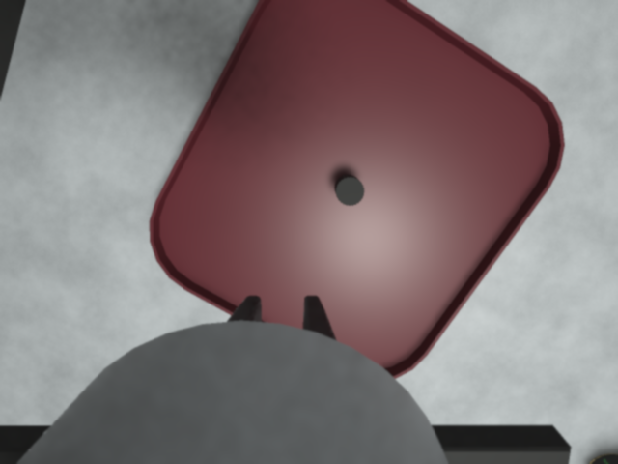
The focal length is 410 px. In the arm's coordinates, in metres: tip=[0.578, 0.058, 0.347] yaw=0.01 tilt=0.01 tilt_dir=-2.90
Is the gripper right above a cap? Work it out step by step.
Cap: at (349, 189)
Where the gripper would land: (304, 198)
Gap right in the picture ≈ 0.040 m
Gap up in the picture ≈ 0.011 m
Picture right, in the arm's axes = (cos(yaw), sin(yaw)) = (cos(0.01), sin(0.01)) = (1.000, 0.010)
Picture up, in the arm's axes = (-sin(yaw), cos(yaw)) = (-0.010, 1.000)
Move = gap right × picture right + gap up × picture up = 0.040 × (1.000, 0.010) + 0.011 × (-0.010, 1.000) = (0.040, 0.011) m
Goal = tip + move = (0.578, 0.058) + (0.040, 0.011) = (0.618, 0.069) m
Distance to move = √(0.040² + 0.011²) = 0.041 m
Lined up (within 0.02 m)? 0.041 ≥ 0.02, so no
